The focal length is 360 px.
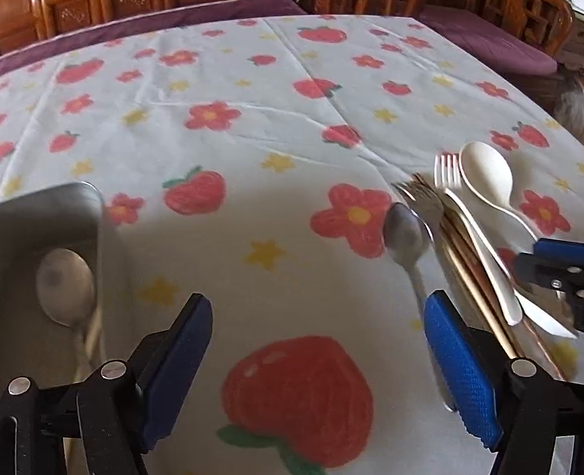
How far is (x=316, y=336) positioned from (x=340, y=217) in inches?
3.69

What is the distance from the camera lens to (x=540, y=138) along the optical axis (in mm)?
346

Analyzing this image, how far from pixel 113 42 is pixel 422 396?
63.3 cm

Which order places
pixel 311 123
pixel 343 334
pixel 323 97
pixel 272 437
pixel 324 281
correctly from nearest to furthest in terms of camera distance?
pixel 272 437, pixel 343 334, pixel 324 281, pixel 311 123, pixel 323 97

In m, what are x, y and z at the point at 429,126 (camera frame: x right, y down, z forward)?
(0.143, -0.114, 0.338)

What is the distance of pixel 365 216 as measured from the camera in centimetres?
25.7

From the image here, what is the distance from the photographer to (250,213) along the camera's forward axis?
0.835 ft

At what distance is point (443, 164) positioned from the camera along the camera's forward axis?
0.28 metres

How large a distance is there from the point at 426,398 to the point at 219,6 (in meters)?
1.13

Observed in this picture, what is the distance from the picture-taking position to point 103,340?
0.437 feet

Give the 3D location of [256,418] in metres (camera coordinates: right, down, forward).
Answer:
(-0.019, 0.094, 0.167)

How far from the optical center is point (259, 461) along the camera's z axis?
0.15 meters

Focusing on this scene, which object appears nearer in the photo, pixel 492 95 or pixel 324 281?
pixel 324 281

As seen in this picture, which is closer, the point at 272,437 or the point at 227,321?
the point at 272,437

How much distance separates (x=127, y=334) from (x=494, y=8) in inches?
62.86

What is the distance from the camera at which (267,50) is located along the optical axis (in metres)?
0.44

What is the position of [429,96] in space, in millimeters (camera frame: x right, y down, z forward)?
(164, -168, 380)

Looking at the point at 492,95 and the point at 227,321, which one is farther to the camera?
the point at 492,95

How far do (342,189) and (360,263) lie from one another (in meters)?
0.07

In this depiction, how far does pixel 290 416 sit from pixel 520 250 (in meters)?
0.21

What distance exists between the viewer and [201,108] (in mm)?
342

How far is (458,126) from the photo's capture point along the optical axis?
13.54 inches

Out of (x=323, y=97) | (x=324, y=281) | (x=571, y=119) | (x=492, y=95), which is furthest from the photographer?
(x=571, y=119)
